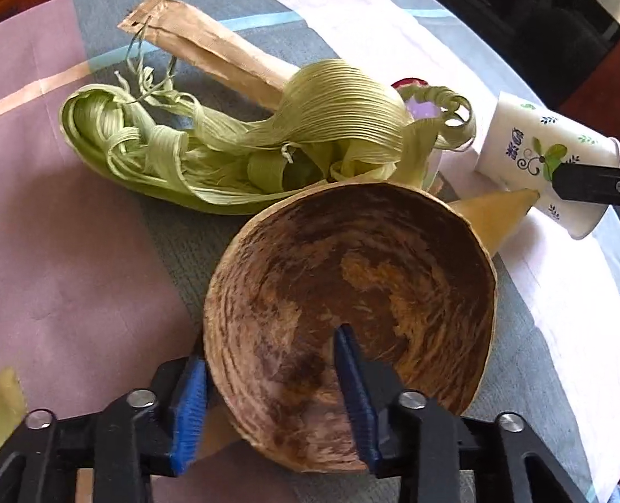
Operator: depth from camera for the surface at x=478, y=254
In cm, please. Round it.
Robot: 11
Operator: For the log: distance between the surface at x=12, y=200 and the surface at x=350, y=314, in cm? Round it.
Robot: 16
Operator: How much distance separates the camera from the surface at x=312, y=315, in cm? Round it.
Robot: 13
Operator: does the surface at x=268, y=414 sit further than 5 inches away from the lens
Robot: No.
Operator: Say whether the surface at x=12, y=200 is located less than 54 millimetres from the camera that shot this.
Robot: No.
